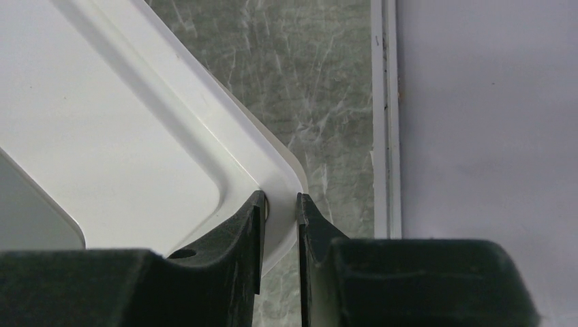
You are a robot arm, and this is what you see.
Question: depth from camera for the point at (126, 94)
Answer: That's 140 mm.

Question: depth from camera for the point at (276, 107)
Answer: That's 319 mm.

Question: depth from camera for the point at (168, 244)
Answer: That's 145 mm.

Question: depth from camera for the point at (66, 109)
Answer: That's 138 mm.

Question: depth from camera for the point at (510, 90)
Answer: That's 235 mm.

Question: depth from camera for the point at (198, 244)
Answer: That's 83 mm.

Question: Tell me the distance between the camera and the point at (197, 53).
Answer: Looks like 306 mm.

